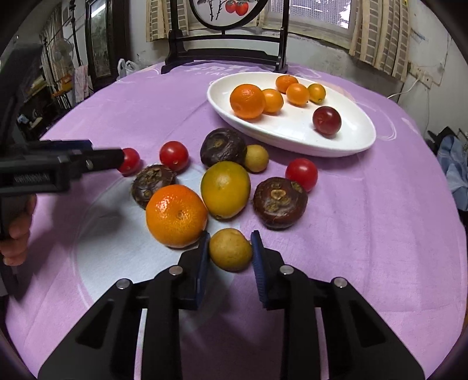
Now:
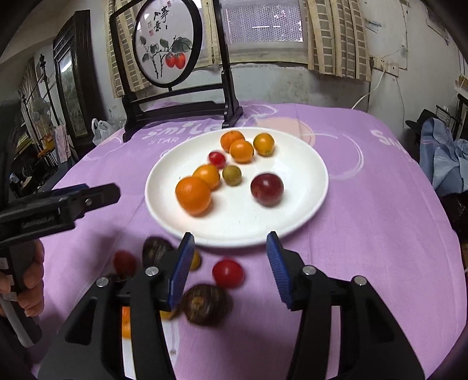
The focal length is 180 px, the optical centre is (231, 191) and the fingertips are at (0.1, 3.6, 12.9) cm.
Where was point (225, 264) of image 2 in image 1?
[302, 162]
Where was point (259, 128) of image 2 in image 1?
[310, 81]
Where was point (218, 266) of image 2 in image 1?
[292, 165]
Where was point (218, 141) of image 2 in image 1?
[274, 81]
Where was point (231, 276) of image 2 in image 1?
[308, 174]
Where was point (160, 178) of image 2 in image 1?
[215, 94]
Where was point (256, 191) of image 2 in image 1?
[319, 118]
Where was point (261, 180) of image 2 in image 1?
[325, 110]
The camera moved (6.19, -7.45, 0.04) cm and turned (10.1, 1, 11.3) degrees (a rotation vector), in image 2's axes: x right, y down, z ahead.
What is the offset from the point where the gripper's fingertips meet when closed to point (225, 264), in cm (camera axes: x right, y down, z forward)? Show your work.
Same point in image 1: (302, 162)
Lens distortion: too large to triangulate
Estimated depth ≈ 14.9 cm
Right of the camera ≈ -0.6 cm
Down from the camera ≈ 6.5 cm
Offset = (right, down, depth) − fingertips = (-0.6, 6.5, 14.9) − (0.1, 3.6, 12.9) = (-0.7, 2.9, 2.0) cm
Between the fingers? no
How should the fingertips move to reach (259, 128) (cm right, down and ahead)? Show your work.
Same point in image 1: (310, 81)
Lens distortion: too large to triangulate
Estimated depth ≈ 32.5 cm
Right of the camera ≈ 5.1 cm
Down from the camera ≈ -11.9 cm
Offset = (right, down, depth) − fingertips = (5.1, -11.9, 32.5) − (0.1, 3.6, 12.9) = (5.0, -15.5, 19.6) cm
Between the fingers? no
